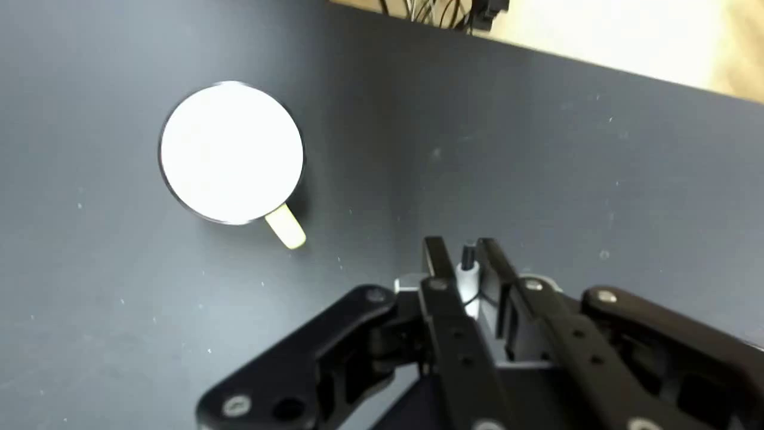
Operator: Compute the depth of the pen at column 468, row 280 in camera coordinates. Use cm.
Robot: 15.9 cm
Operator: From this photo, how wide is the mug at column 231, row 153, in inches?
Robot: 3.8 in
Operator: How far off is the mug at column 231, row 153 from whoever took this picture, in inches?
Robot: 11.9 in
